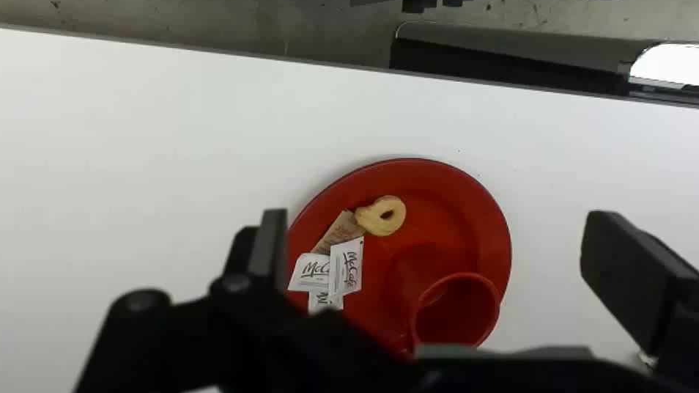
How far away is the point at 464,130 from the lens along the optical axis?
544 millimetres

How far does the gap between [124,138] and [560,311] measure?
51.5cm

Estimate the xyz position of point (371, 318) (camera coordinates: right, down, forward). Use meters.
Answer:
(0.023, 0.130, 0.582)

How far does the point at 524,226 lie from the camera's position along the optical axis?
1.957 feet

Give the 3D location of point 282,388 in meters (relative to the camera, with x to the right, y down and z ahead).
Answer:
(-0.012, 0.035, 0.100)

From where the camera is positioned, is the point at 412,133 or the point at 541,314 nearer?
the point at 412,133

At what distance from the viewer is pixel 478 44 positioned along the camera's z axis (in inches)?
44.60

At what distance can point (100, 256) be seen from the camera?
494 mm

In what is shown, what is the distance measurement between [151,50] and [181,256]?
7.63 inches

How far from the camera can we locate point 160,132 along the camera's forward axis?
472mm

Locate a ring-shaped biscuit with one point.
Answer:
[383, 216]

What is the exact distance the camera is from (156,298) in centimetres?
10.9

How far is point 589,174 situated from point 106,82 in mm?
498

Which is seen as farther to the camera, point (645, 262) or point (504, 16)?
point (504, 16)

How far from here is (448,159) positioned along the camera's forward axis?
0.550 m

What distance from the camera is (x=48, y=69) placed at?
0.435m

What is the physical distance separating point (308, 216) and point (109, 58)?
0.226 m

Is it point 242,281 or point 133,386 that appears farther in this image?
point 242,281
